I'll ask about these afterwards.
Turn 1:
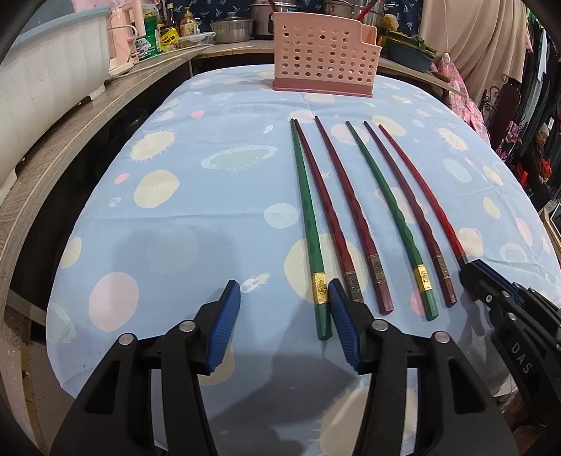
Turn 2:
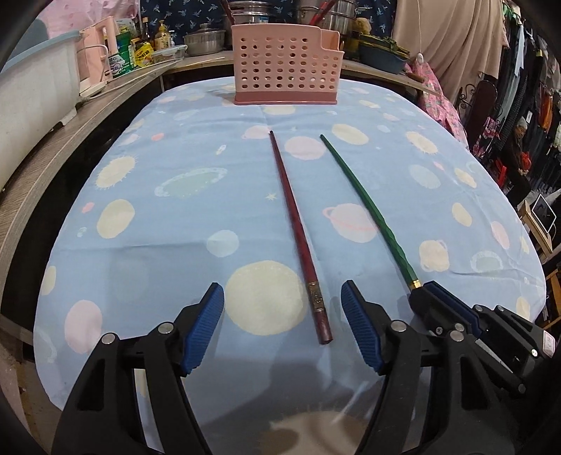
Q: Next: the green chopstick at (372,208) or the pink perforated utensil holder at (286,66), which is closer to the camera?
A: Going with the green chopstick.
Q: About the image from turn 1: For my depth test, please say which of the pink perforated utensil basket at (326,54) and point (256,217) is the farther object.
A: The pink perforated utensil basket at (326,54) is further away.
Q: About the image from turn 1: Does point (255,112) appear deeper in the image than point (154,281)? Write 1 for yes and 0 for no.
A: 1
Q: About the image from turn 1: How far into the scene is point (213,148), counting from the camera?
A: Maybe 21.1 cm.
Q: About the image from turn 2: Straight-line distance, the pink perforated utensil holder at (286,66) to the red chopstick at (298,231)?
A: Around 28.3 cm, point to point.
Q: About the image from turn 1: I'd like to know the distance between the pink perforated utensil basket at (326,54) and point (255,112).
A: Estimated: 16.7 cm.
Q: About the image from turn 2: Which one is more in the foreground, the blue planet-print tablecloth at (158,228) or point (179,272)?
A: The closer one is point (179,272).
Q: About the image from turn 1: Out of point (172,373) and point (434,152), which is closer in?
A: Point (172,373).
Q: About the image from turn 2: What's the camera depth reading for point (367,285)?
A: Approximately 13.9 cm.
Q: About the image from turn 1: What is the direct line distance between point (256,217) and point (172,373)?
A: Roughly 12.1 cm in a straight line.
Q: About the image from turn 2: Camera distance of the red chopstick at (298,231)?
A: About 16.2 cm from the camera.
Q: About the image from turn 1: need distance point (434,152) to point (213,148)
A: Somewhere around 27.8 cm.
